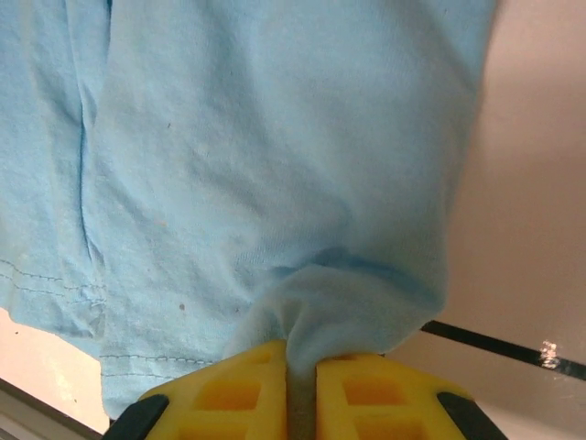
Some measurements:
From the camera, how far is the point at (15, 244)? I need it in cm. Approximately 14.4 centimetres.
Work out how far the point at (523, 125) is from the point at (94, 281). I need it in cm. Approximately 13.9 centimetres.
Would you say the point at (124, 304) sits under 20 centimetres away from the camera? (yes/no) Yes.
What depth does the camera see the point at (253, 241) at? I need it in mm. Approximately 97 millimetres.
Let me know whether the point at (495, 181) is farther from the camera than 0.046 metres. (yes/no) Yes.
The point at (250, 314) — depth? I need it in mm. Approximately 99 millimetres.
